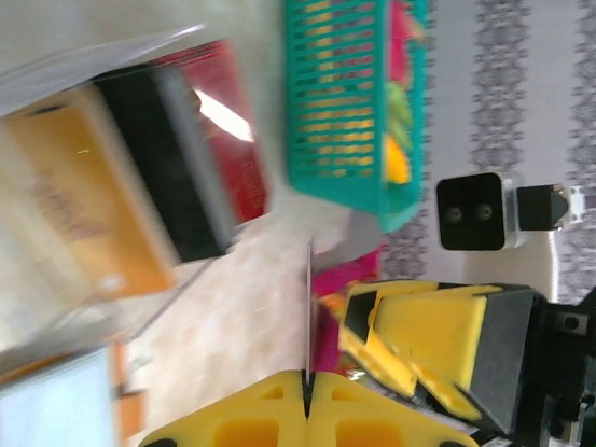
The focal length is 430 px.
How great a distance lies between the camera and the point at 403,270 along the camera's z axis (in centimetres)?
67.8

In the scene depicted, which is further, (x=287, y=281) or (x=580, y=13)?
(x=580, y=13)

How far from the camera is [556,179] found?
1.956 feet

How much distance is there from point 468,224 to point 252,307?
21.2 centimetres

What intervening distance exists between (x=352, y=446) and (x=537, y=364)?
148 millimetres

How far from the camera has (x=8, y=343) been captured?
0.583 feet

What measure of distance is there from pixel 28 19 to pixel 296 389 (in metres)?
0.20

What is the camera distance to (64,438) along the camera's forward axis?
7.37 inches

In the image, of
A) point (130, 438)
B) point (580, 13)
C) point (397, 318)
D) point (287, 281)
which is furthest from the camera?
point (580, 13)

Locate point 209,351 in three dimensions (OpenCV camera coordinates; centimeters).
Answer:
(-6.6, 9.7, 31.6)

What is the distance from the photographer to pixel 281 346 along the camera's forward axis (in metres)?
0.44

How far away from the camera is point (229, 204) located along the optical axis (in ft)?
0.68

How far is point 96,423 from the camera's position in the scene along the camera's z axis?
0.20 metres

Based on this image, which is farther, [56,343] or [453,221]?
[453,221]

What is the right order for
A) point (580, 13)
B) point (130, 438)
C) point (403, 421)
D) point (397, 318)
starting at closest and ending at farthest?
point (403, 421)
point (397, 318)
point (130, 438)
point (580, 13)

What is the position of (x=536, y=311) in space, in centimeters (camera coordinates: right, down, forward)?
(10.6, 3.9, 18.4)

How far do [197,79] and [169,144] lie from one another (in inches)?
1.42

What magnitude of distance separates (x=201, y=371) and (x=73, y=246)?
0.16m

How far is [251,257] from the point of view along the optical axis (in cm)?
37.1

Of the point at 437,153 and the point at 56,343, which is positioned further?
the point at 437,153

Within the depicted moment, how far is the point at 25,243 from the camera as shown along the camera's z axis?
0.601 feet

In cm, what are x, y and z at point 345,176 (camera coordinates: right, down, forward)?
(4.3, -4.3, 38.9)

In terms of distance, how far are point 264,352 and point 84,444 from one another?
21.6 cm
